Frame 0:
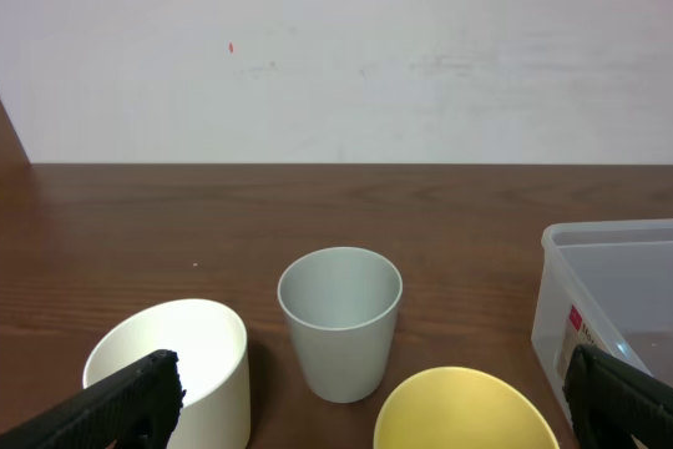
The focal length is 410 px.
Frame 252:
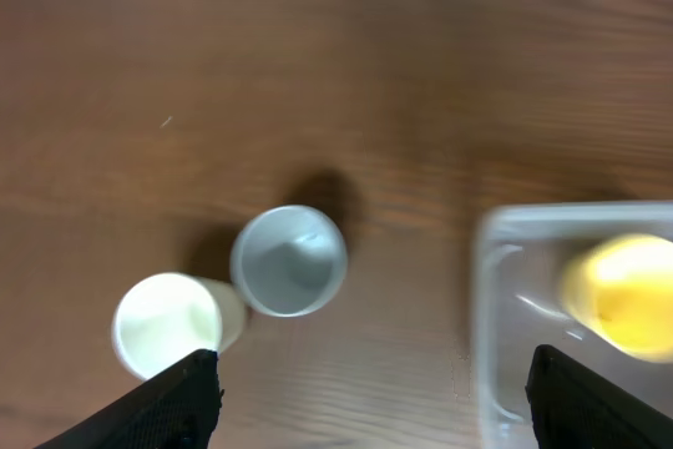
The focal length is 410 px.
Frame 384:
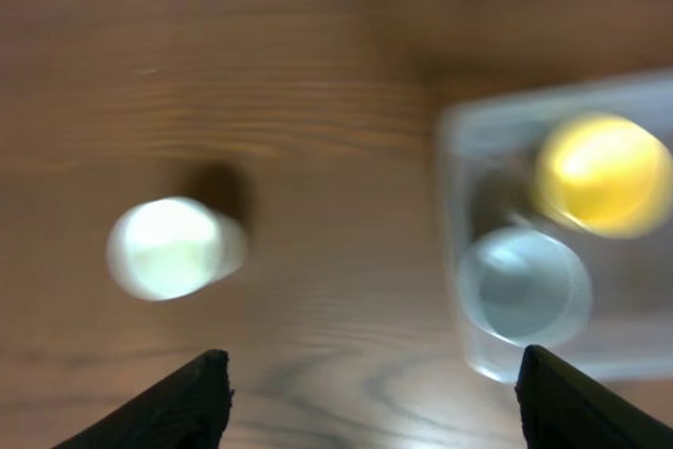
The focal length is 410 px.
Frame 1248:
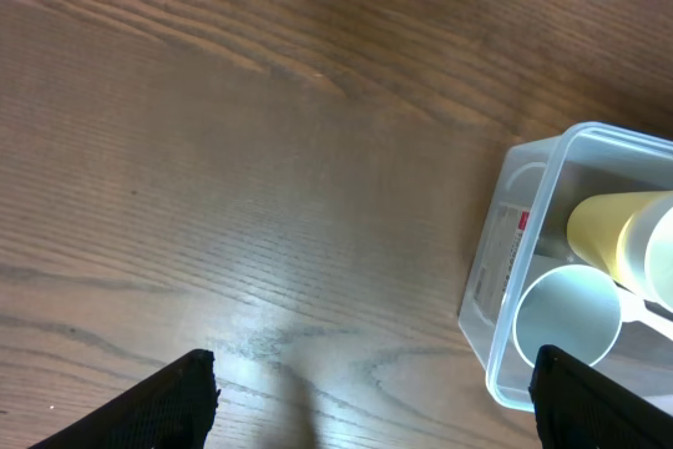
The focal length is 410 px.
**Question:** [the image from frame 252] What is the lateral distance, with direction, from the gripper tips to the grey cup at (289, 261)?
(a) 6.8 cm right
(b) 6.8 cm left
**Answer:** (b) 6.8 cm left

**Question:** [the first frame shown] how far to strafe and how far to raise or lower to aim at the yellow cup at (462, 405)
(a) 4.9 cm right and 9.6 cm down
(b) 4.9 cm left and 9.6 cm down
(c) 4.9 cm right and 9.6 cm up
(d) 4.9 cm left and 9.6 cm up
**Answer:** (a) 4.9 cm right and 9.6 cm down

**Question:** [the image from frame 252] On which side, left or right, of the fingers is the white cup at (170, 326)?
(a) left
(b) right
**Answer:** (a) left

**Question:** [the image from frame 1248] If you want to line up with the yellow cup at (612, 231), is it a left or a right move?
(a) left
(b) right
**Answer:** (b) right

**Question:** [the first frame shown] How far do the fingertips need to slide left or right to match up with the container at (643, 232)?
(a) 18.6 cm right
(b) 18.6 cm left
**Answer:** (a) 18.6 cm right

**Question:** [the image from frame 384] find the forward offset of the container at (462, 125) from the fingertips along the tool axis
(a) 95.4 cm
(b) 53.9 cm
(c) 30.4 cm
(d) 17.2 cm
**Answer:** (c) 30.4 cm

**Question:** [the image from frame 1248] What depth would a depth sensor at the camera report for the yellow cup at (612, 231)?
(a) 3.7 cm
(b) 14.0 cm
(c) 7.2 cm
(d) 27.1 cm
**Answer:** (d) 27.1 cm

